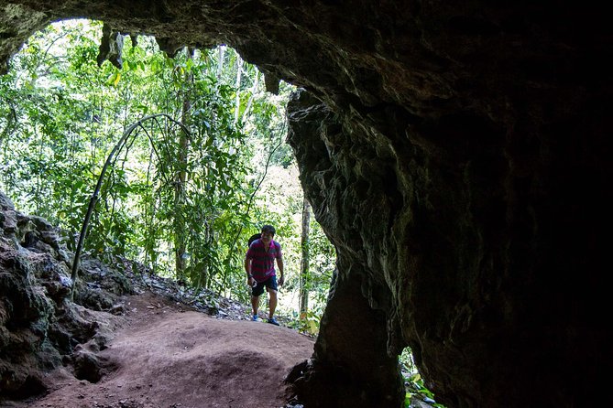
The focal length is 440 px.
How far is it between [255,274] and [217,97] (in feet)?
11.5

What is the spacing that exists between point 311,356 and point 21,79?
11101 mm

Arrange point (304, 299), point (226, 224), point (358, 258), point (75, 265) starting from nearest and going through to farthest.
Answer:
point (358, 258), point (75, 265), point (226, 224), point (304, 299)

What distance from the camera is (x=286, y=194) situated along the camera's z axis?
59.5ft

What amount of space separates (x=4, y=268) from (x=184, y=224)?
326 centimetres

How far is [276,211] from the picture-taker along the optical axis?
15.4m

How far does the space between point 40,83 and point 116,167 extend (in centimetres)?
774

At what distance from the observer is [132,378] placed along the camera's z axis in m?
5.23

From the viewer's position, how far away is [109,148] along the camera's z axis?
13305 mm

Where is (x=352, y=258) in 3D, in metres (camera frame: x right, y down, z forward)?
(0.52, 0.61, 4.92)

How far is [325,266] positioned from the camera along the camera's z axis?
545 inches

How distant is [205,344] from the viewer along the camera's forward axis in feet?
20.2

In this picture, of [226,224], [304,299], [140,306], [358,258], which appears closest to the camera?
[358,258]

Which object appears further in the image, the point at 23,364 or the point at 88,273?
the point at 88,273

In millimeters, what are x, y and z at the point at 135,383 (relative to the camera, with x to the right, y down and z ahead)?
(-2005, 2107, 5113)

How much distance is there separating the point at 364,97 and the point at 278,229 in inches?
411

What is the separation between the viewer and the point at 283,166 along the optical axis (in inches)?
685

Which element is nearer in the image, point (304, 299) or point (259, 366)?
point (259, 366)

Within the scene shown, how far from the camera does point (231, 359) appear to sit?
5.53 m

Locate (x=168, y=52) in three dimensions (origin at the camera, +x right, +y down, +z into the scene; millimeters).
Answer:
(-1738, -1905, 5488)

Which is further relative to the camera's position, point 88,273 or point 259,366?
point 88,273

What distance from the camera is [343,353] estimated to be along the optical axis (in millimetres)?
5148

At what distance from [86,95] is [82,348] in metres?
8.82
